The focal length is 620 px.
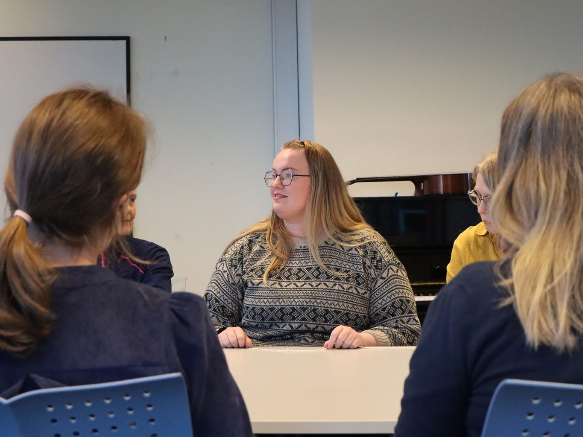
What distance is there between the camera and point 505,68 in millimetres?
3590

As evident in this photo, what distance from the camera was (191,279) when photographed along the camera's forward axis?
4.18m

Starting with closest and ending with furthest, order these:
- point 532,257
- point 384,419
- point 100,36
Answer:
point 532,257 → point 384,419 → point 100,36

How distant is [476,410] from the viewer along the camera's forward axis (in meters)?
0.94

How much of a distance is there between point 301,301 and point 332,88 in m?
1.62

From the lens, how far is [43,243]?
100 cm

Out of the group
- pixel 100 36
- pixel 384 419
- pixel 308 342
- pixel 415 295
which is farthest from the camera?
pixel 100 36

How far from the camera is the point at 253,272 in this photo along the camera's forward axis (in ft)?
7.72

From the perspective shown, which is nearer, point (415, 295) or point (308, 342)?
point (308, 342)

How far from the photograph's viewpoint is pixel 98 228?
1021 millimetres

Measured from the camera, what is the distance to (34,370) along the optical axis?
2.95ft

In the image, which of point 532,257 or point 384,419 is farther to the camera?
point 384,419

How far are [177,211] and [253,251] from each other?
1872 millimetres

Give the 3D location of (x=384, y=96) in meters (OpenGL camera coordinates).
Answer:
(0.53, 0.69, -3.53)

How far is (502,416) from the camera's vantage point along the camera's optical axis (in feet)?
2.76

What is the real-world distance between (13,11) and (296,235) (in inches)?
111

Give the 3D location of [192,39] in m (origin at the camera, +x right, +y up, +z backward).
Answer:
(-0.67, 1.21, -4.16)

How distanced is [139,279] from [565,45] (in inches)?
113

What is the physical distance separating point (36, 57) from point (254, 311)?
2704mm

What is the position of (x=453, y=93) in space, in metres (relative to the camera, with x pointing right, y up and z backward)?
(0.93, 0.72, -3.57)

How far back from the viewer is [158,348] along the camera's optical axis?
93cm

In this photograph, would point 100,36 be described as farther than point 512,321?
Yes

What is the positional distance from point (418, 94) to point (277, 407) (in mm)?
2647
